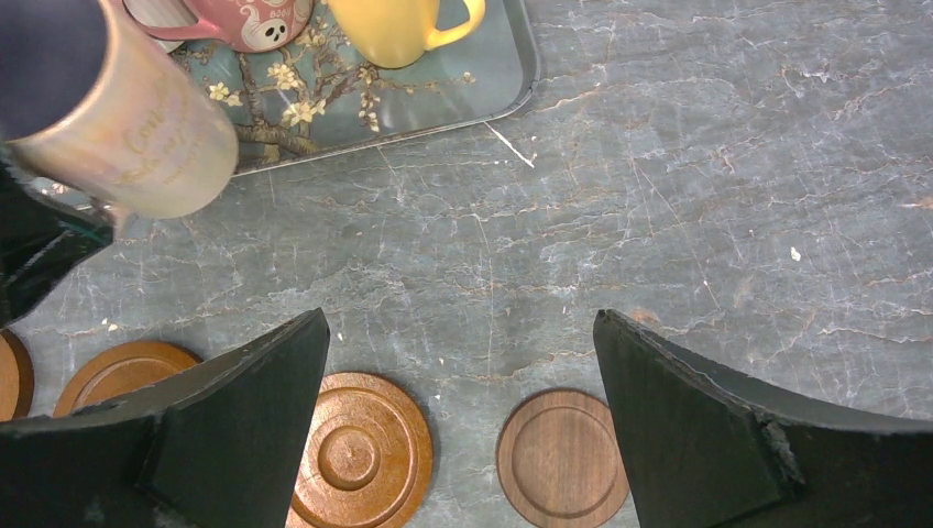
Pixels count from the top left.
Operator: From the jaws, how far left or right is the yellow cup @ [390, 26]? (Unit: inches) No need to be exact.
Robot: From here, 2 in left.
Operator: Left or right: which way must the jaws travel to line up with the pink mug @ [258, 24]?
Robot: The answer is left.
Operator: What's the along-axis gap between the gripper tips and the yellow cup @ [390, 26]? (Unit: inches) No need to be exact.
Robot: Something like 9 in.
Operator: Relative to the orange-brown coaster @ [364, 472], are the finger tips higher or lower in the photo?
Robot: In the photo, the finger tips appear higher than the orange-brown coaster @ [364, 472].
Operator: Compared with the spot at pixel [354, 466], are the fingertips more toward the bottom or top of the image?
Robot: The fingertips are closer to the top edge than the spot at pixel [354, 466].
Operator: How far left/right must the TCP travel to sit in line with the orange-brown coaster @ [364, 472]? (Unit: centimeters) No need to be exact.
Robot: 6 cm left, roughly.
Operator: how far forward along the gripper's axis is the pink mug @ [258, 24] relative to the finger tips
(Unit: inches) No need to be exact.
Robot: Around 10 in to go.
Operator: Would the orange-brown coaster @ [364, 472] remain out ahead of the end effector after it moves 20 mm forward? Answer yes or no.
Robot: No.
